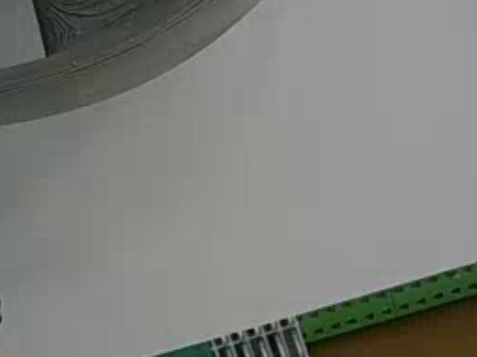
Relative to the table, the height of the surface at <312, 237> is 0.000 meters.
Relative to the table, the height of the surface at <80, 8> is 0.087 meters.
